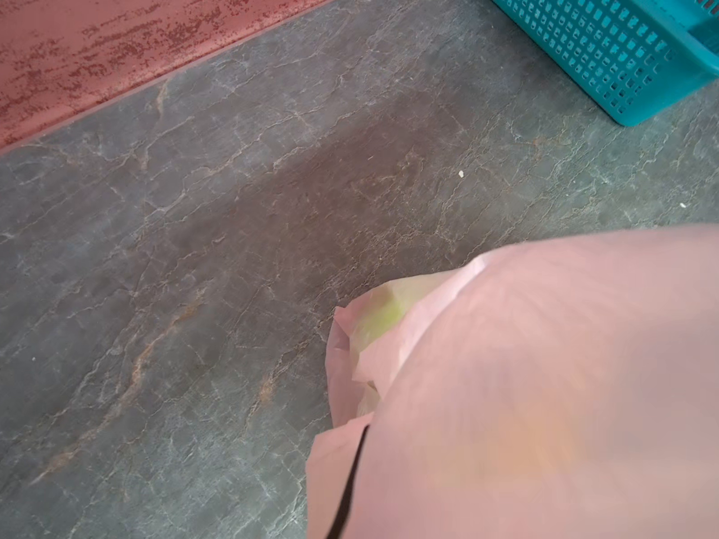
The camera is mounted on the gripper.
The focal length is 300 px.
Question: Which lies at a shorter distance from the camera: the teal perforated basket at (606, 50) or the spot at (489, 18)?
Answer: the teal perforated basket at (606, 50)

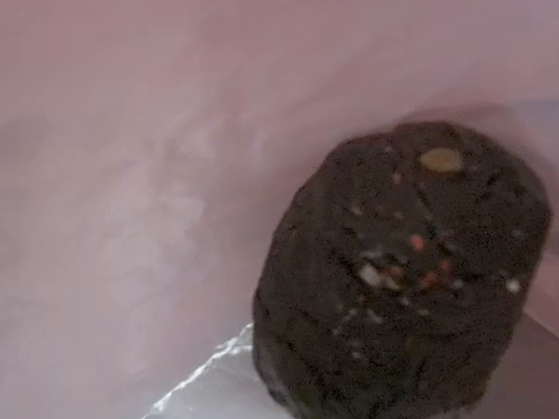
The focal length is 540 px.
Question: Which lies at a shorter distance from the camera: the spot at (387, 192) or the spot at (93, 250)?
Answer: the spot at (387, 192)

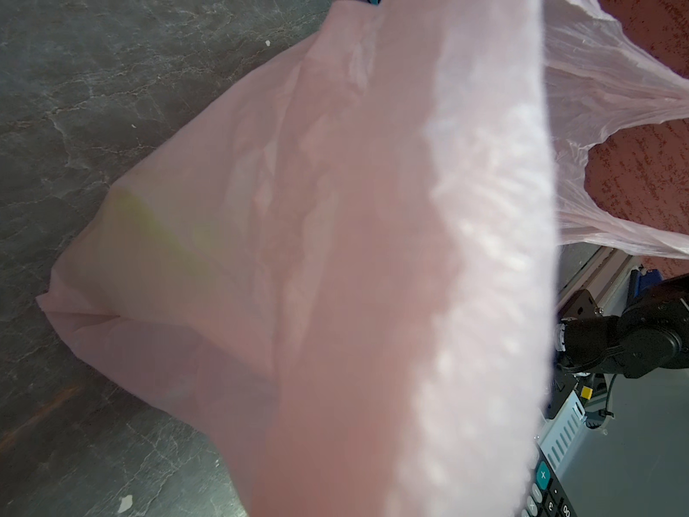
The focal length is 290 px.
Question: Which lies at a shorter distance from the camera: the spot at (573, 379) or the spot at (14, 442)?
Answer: the spot at (14, 442)

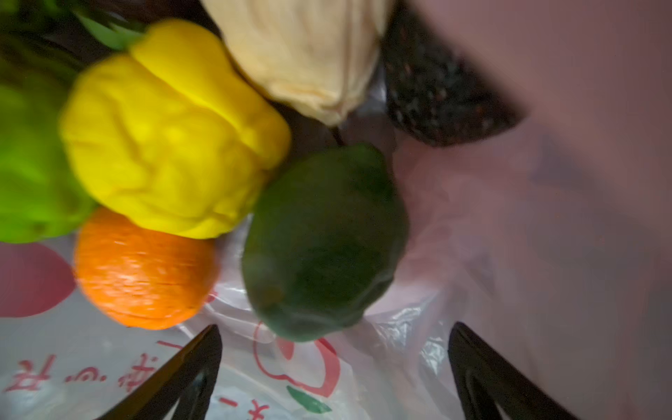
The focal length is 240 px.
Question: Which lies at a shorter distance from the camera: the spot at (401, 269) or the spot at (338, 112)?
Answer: the spot at (338, 112)

